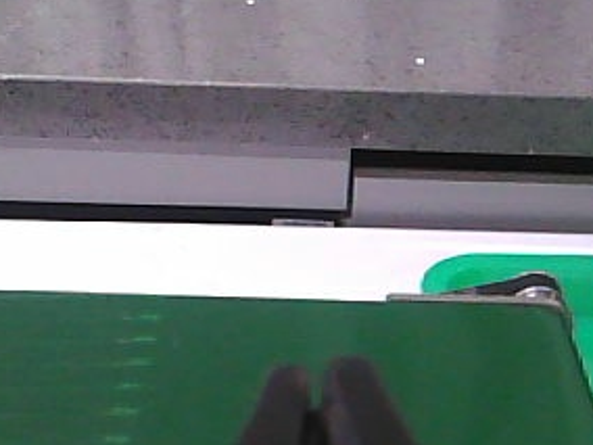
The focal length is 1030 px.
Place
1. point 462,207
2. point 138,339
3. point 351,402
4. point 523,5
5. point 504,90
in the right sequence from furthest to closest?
point 523,5 → point 462,207 → point 504,90 → point 138,339 → point 351,402

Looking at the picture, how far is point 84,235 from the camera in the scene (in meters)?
0.627

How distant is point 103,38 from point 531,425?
399 mm

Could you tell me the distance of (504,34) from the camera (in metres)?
0.688

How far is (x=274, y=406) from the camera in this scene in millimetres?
101

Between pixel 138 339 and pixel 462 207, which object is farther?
pixel 462 207

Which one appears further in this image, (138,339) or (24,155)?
(24,155)

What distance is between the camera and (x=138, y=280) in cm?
58.4

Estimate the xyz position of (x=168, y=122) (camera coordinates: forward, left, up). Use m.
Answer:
(0.604, 0.076, 0.059)

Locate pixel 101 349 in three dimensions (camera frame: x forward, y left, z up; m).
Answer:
(0.411, 0.077, -0.050)

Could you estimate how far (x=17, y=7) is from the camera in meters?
0.710

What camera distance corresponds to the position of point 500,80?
611 millimetres

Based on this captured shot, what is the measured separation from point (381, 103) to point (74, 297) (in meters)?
0.233

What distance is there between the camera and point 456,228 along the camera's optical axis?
64.8 centimetres

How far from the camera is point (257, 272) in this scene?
59.3 centimetres

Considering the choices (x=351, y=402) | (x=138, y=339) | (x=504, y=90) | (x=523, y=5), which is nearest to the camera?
(x=351, y=402)

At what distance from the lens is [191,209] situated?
646 millimetres

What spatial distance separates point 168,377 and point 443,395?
0.104 m

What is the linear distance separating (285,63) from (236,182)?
0.260 ft

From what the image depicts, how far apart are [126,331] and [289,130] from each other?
217 millimetres

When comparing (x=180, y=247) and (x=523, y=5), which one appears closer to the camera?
(x=180, y=247)

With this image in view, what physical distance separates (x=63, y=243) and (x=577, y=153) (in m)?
0.310

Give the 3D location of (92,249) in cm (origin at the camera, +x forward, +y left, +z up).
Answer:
(61.2, 12.0, -1.6)
